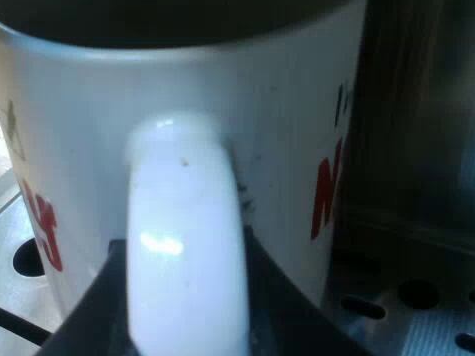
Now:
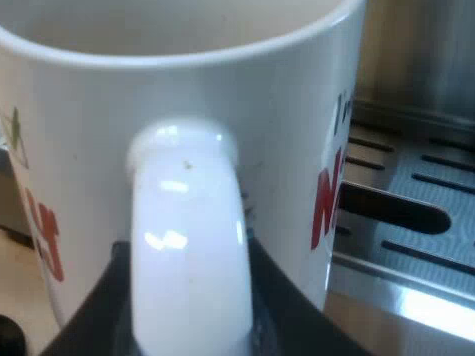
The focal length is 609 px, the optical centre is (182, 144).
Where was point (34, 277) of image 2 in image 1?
out of view
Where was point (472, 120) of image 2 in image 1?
out of view
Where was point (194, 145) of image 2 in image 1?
moved
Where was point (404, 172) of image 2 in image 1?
out of view
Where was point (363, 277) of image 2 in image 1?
out of view
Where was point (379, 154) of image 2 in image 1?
out of view
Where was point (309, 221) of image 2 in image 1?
moved
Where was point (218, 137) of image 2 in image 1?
moved
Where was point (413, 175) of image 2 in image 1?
out of view
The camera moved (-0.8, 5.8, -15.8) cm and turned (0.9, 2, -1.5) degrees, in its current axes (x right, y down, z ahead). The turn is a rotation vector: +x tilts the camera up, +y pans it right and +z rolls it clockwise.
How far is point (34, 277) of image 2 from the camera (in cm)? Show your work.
Match in image 1: out of view, so can't triangulate
Depth ≈ 32.8 cm
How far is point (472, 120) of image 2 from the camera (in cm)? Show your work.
Match in image 1: out of view, so can't triangulate
Depth ≈ 31.4 cm
